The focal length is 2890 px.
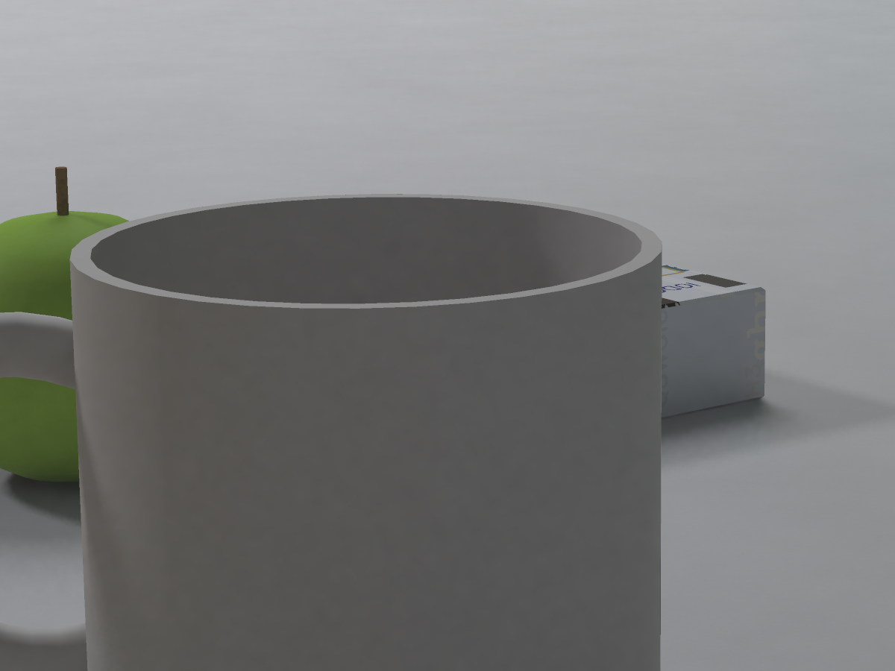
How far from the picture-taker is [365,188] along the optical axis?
972mm

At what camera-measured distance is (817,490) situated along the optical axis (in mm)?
607

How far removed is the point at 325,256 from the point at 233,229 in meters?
0.017

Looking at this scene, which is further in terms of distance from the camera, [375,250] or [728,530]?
[728,530]

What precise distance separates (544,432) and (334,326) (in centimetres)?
3.4

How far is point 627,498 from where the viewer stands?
41.8cm

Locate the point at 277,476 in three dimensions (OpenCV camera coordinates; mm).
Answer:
(-23, 19, 397)

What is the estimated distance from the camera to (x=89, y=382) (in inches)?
16.50

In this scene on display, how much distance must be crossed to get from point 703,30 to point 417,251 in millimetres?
934

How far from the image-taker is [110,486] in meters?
0.417

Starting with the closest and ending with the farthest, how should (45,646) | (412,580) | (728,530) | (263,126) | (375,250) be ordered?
1. (412,580)
2. (45,646)
3. (375,250)
4. (728,530)
5. (263,126)

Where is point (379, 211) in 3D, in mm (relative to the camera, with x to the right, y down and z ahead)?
(-11, -20, 474)

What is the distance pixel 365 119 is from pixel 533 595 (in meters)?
0.729

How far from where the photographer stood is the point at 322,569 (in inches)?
15.71

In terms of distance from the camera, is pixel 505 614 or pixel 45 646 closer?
pixel 505 614

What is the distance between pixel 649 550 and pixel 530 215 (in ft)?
0.215

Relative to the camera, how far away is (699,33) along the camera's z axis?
1376 mm

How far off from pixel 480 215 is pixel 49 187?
533mm

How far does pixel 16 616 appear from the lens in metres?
0.532

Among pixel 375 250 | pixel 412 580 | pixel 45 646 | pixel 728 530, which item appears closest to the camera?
pixel 412 580

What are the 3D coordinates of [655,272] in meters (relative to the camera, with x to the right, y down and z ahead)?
(0.030, -0.009, 0.423)

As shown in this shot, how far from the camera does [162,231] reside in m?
0.458
